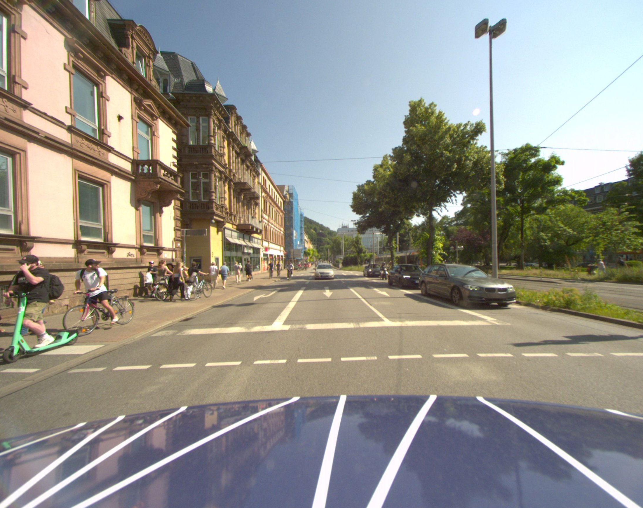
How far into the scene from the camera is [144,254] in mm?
13519

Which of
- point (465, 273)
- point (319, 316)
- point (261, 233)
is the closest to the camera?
point (319, 316)

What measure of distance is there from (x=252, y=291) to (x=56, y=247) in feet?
27.1

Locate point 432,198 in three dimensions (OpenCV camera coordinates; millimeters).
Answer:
(8250, -4038, 18973)

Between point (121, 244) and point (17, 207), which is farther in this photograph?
point (121, 244)

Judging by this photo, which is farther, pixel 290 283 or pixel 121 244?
pixel 290 283

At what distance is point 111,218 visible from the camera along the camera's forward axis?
11.8m

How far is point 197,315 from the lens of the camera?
29.8 feet

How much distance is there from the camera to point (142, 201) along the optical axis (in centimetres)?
1326

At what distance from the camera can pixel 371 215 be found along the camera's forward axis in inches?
1094

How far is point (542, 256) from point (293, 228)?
2076 inches

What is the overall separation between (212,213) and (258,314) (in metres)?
14.0

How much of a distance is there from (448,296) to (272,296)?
332 inches

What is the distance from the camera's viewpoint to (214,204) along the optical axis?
20.9 meters

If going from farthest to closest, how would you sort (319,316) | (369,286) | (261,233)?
(261,233)
(369,286)
(319,316)

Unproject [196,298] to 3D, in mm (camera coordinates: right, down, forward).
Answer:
(-5441, 2000, 12262)

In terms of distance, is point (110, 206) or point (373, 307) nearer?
point (373, 307)

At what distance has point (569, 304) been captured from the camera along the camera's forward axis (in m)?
7.38

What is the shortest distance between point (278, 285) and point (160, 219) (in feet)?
27.9

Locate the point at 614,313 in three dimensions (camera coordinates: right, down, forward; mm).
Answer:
(8263, 1671, 6714)

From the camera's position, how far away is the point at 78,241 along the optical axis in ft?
33.6

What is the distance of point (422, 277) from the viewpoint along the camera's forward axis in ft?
39.3

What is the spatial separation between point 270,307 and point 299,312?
182 cm
